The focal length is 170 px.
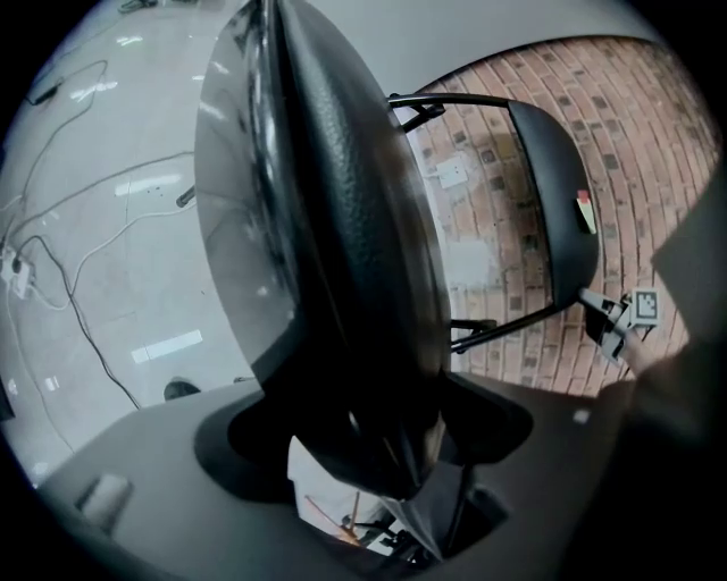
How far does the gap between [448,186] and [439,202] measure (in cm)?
5.8

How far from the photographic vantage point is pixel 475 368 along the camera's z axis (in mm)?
526

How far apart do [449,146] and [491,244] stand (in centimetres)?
33.5

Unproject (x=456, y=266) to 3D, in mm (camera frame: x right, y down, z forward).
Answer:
(288, -78, 513)

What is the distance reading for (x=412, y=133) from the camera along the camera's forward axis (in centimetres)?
46.9

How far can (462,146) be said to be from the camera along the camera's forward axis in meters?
0.386

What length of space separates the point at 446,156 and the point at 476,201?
0.583 ft

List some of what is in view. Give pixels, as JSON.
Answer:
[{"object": "seat", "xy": [340, 227]}]

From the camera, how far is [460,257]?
0.496 meters

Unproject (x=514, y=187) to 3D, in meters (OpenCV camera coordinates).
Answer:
(0.395, -0.276, 0.334)

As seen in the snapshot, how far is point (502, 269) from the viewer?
41.5 cm

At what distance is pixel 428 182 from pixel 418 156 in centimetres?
10.8

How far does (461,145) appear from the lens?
0.387 m

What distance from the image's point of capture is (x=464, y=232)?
1.540 ft

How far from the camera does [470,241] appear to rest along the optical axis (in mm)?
462
